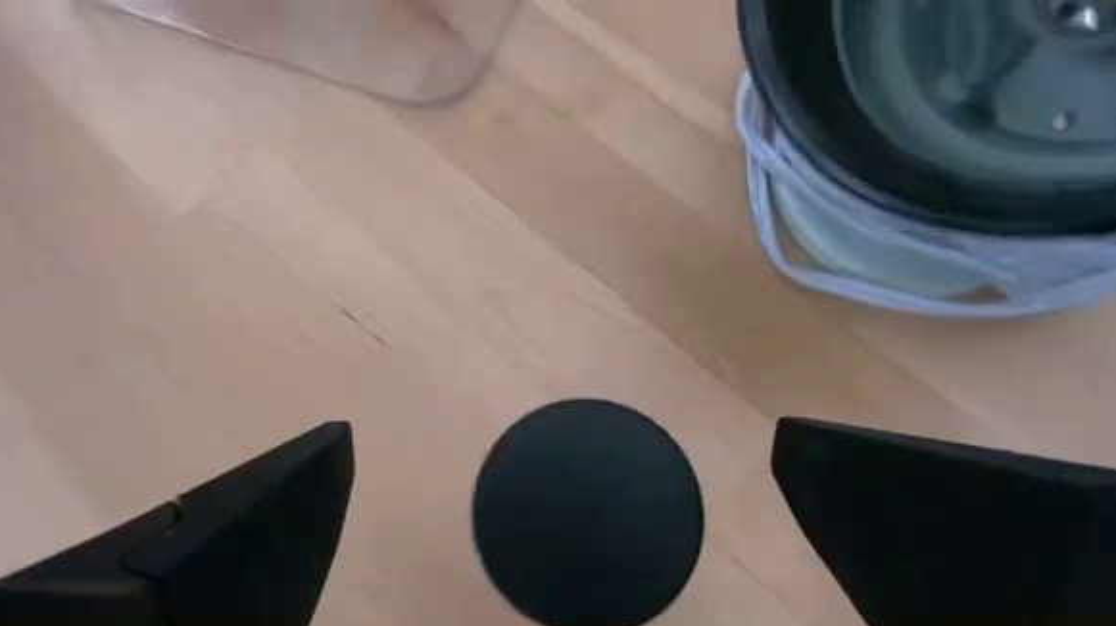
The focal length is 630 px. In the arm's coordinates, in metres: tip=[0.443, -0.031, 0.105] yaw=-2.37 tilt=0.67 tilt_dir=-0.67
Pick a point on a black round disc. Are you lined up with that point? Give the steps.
Black round disc: pixel (588, 498)
Spot straight below the gripper: (575, 461)
Gap right in the image: about 0.002 m
Gap up in the image: about -0.008 m
Image right, in the arm's axes = (cos(yaw), sin(yaw)) = (cos(-2.37), sin(-2.37)) = (-0.717, -0.697)
Image up, in the arm's axes = (-sin(yaw), cos(yaw)) = (0.697, -0.717)
Move = gap right * image right + gap up * image up = 0.002 * (-0.717, -0.697) + (-0.008) * (0.697, -0.717) = (-0.007, 0.004) m
Goal = tip + move = (0.443, -0.031) + (-0.007, 0.004) = (0.436, -0.027) m
Length of the move = sqrt((-0.007)^2 + 0.004^2) = 0.008 m
Lined up (within 0.02 m)? 0.008 < 0.02, so yes
